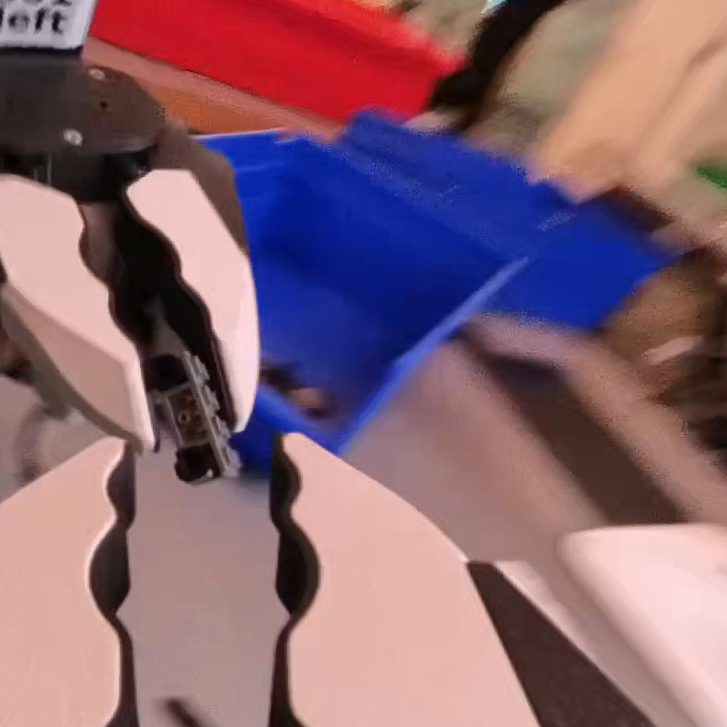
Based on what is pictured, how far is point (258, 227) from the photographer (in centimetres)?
61.3

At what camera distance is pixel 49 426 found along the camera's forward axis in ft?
1.07

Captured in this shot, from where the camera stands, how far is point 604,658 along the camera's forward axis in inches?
14.94

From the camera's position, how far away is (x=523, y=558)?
42.4cm

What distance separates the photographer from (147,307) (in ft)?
0.69

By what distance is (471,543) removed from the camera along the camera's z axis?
1.353 ft

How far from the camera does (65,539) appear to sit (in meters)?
0.09
